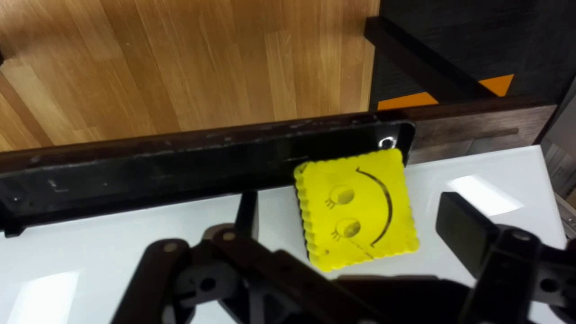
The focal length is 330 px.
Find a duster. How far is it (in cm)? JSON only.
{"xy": [357, 213], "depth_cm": 15.3}
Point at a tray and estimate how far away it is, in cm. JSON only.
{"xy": [149, 182], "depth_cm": 15.9}
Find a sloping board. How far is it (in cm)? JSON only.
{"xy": [103, 238], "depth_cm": 16.3}
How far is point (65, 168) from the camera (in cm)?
14.5
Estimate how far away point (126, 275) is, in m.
0.161
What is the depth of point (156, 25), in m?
0.302
